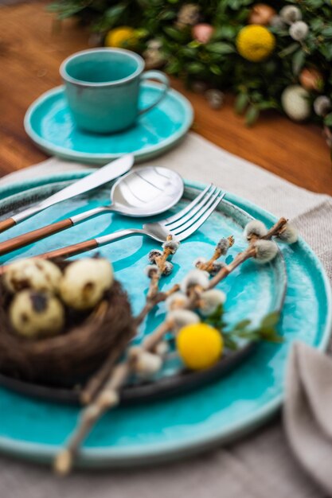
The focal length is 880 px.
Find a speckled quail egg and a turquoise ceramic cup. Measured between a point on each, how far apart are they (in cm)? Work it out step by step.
Speckled quail egg: pixel (36, 314), depth ≈ 48.2 cm
Turquoise ceramic cup: pixel (107, 88), depth ≈ 71.8 cm
Difference across the image ≈ 16.8 cm
Depth difference = 71.8 - 48.2 = 23.6 cm
Straight-line distance = √(difference across the image² + depth difference²) = √(16.8² + 23.6²) = 29.0 cm
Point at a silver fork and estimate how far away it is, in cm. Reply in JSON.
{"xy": [156, 228], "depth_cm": 61.5}
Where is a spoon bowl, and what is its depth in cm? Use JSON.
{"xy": [146, 192], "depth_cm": 64.2}
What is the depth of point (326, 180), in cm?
72.5
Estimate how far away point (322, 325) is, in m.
0.544
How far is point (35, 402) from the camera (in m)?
0.495
